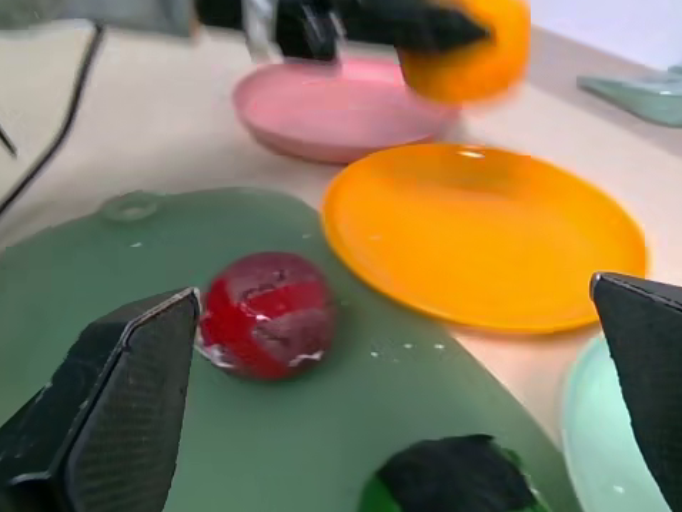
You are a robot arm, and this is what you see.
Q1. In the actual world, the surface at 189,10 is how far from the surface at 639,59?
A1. It comes to 23.7 inches.

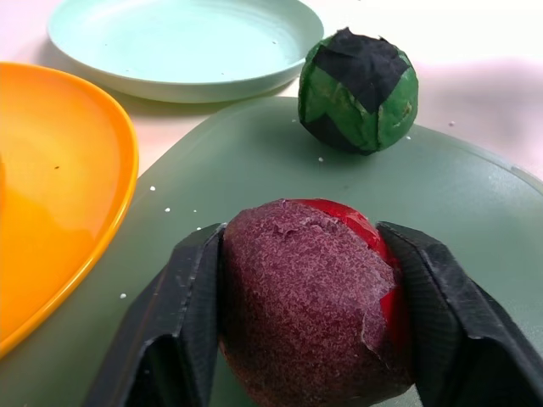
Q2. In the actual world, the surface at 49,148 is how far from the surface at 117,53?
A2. It comes to 4.3 inches.

